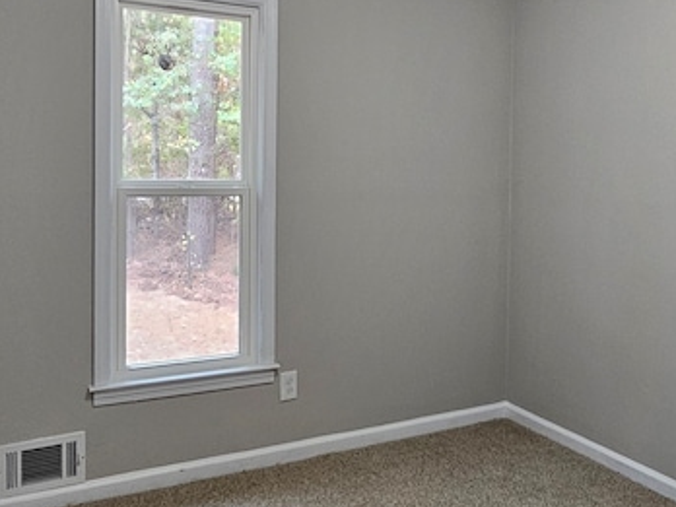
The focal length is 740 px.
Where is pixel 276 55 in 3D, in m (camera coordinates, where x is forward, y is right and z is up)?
(3.21, -0.26, 0.86)

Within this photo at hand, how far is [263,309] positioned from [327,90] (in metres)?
1.02

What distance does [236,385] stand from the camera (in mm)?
3311

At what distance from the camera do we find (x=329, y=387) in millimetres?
3521

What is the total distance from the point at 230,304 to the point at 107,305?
1.71 ft

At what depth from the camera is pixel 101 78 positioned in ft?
9.59

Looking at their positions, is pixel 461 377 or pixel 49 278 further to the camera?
pixel 461 377

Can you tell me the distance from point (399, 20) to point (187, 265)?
1.49 m

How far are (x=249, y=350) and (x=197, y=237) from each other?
1.81 ft

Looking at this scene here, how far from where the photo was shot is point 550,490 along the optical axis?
10.1 ft

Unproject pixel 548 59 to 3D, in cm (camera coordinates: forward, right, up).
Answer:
(352, 104, 96)

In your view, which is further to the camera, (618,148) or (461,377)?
(461,377)

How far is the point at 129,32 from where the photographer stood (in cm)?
302

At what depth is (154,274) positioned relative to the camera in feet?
10.4

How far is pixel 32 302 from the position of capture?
2.95 m

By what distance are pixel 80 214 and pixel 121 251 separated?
21 centimetres

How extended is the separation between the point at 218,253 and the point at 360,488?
3.77 feet

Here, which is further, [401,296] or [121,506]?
[401,296]

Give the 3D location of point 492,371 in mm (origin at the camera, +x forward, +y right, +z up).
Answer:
(3940, 823, -625)

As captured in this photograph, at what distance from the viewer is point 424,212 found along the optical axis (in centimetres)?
365

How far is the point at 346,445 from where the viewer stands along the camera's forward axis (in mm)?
3565
